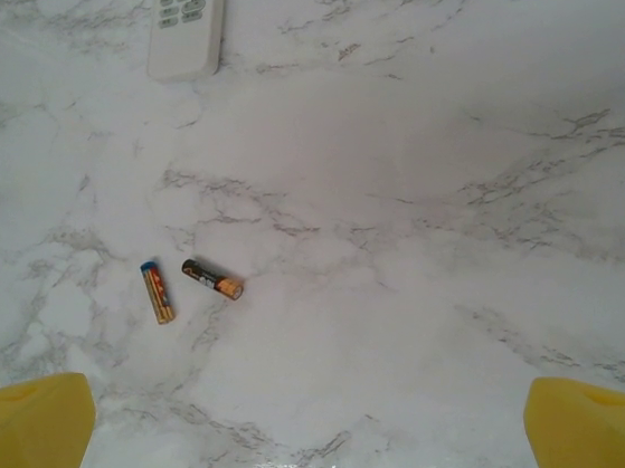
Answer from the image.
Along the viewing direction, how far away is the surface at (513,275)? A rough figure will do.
approx. 21 centimetres
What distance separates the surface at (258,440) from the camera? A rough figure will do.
approx. 25 centimetres
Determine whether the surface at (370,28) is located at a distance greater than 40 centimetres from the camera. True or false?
false
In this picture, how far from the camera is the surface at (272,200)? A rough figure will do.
approx. 27 centimetres
